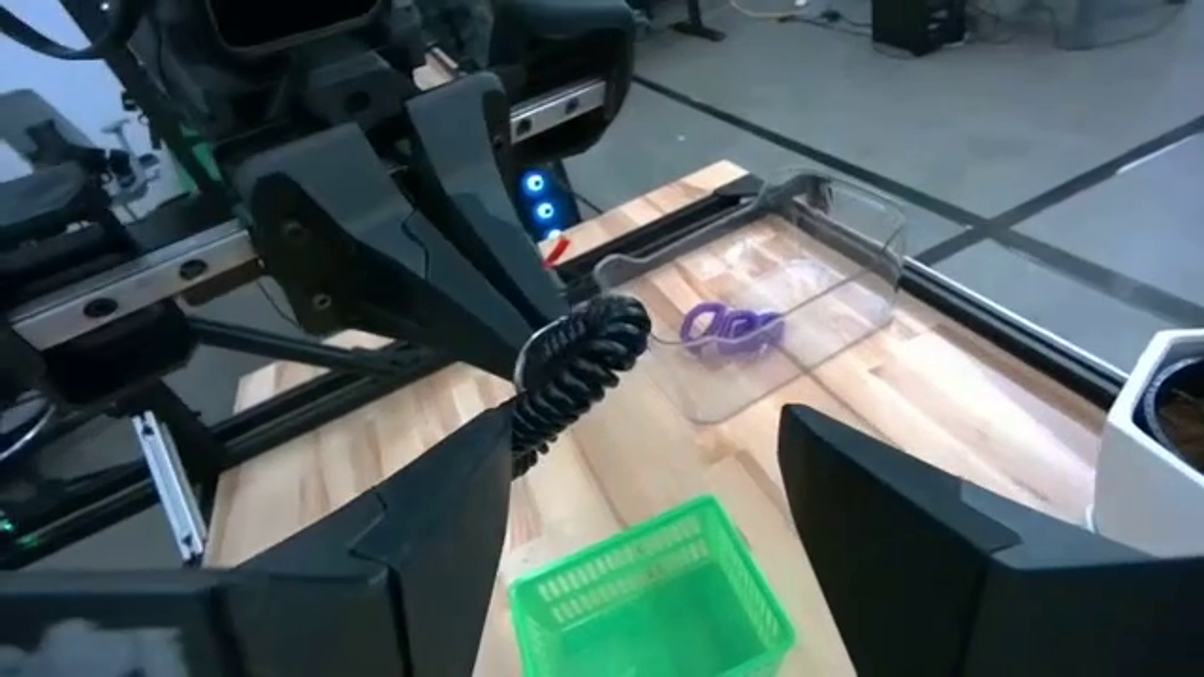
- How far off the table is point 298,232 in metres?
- about 0.36m
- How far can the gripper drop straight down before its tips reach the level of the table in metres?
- about 0.33m
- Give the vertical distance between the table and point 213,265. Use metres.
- about 0.36m
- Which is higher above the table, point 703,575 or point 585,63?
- point 585,63
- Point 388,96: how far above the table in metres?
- about 0.38m
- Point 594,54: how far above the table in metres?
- about 0.36m
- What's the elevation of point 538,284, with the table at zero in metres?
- about 0.34m
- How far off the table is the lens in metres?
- about 0.41m
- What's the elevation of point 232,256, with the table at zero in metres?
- about 0.36m
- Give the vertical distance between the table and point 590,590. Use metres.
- about 0.03m
